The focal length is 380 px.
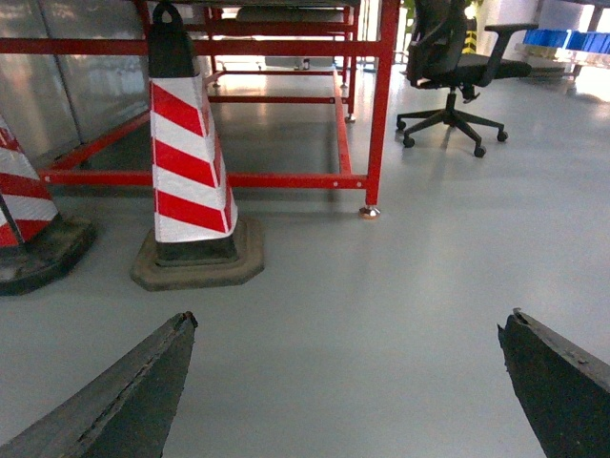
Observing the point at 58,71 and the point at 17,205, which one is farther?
the point at 58,71

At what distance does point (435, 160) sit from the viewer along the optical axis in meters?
1.897

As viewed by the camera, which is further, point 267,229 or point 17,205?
point 267,229

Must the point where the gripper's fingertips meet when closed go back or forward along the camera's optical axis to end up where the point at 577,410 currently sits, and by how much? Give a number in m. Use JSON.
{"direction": "back", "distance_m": 0.028}

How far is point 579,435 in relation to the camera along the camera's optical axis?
73 millimetres

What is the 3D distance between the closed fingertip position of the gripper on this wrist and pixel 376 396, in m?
0.724

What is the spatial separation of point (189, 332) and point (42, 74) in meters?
1.916

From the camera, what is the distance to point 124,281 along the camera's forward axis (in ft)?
3.458

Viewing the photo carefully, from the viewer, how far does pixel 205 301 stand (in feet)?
3.220

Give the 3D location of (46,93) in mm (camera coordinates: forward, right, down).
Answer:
(1563, -1093, -596)

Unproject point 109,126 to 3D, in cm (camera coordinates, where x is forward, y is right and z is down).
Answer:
(201.3, -107.1, -59.4)

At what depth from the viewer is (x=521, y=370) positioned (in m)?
0.089

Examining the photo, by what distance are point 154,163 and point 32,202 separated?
0.412 metres

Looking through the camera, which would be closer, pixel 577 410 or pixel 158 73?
pixel 577 410

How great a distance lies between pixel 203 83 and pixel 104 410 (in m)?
1.031

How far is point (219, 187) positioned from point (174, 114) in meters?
0.209

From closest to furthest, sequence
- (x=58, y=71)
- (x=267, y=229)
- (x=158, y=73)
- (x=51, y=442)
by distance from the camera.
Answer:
(x=51, y=442)
(x=158, y=73)
(x=267, y=229)
(x=58, y=71)

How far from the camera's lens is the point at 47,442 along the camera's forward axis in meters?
0.062

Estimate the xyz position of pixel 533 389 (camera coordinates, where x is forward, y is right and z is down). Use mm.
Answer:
(85, 51, 35)

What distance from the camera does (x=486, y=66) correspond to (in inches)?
70.64

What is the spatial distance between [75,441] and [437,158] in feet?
6.665

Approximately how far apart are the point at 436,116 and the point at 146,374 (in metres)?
2.259

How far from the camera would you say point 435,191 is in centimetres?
157.3

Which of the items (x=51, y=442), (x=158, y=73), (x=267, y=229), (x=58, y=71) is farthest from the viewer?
(x=58, y=71)

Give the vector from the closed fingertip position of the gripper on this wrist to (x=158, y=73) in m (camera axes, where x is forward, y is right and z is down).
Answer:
(0.777, -0.362, -0.404)

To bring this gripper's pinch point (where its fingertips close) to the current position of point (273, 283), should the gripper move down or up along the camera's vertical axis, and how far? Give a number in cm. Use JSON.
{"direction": "down", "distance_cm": 10.4}

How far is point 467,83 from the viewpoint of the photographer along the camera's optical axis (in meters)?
1.876
